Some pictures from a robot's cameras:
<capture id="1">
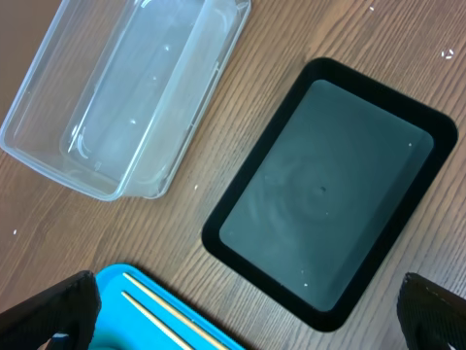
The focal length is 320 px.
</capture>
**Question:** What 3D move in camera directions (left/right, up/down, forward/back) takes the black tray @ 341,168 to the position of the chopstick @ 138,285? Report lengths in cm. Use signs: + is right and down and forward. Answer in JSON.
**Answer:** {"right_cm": -25.9, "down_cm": 15.3, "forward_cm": 2.8}

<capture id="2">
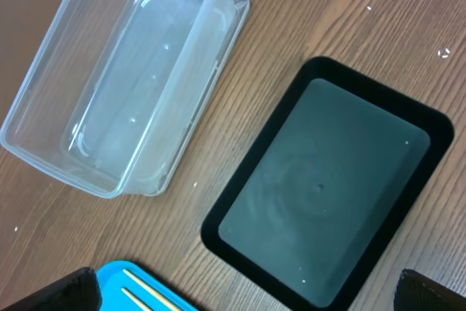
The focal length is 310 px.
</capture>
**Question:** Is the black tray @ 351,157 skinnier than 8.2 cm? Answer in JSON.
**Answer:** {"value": false}

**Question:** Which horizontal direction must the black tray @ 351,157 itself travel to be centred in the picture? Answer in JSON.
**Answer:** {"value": "left"}

